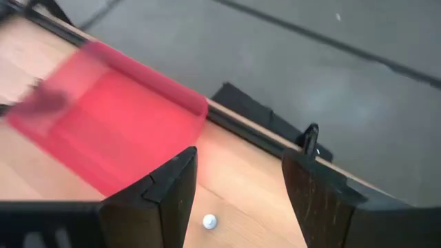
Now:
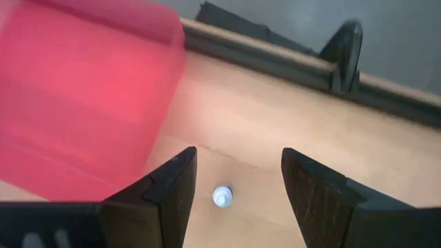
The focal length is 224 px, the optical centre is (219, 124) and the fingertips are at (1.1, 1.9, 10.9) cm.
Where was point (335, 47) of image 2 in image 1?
[303, 137]
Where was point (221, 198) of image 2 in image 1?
[208, 222]
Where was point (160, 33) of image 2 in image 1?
[195, 108]
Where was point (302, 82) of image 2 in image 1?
[280, 156]
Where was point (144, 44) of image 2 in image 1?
[181, 111]
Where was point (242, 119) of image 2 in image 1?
[235, 173]
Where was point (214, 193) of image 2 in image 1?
[204, 218]
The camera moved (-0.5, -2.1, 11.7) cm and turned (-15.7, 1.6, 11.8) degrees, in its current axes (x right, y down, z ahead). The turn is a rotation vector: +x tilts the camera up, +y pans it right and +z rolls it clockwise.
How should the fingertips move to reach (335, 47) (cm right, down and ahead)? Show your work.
Match in image 1: (303, 137)
Lens distortion: small
Without the rotation = (303, 137) rotated by (15.7, -1.6, -11.8) degrees = (293, 58)
Parallax in x = 293 − 335 = -42 px
Pixels from centre = 293 − 219 = 74 px
Depth = (focal length × move right − pixels from centre × move ahead) / parallax = (224 × (-0.5) − 74 × 11.7) / (-42) = (-112 − 865.8) / (-42) = -977.8 / (-42) = 23.3 cm
Right of the camera ≈ 12.2 cm
Down from the camera ≈ -8.1 cm
From the fingertips = (right, down, depth) − fingertips = (12.2, -8.1, 23.3) − (1.1, 1.9, 10.9) = (11.1, -10.0, 12.4) cm
Between the fingers? no
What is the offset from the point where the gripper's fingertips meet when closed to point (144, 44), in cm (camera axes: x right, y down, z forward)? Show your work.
Match in image 1: (181, 111)
Lens distortion: small
Without the rotation = (181, 111) rotated by (15.7, -1.6, -11.8) degrees = (164, 56)
Parallax in x = 164 − 144 = 20 px
Pixels from centre = 164 − 219 = -55 px
Depth = (focal length × move right − pixels from centre × move ahead) / parallax = (224 × (-0.5) − (-55) × 11.7) / 20 = (-112 − (-643.5)) / 20 = 531.5 / 20 = 26.6 cm
Right of the camera = (x − centre x) × depth / focal length = (144 − 219) × 26.6 / 224 = -8.9 cm
Down from the camera = (y − centre y) × depth / focal length = (44 − 124) × 26.6 / 224 = -9.5 cm
From the fingertips = (right, down, depth) − fingertips = (-8.9, -9.5, 26.6) − (1.1, 1.9, 10.9) = (-10.0, -11.4, 15.7) cm
Between the fingers? no
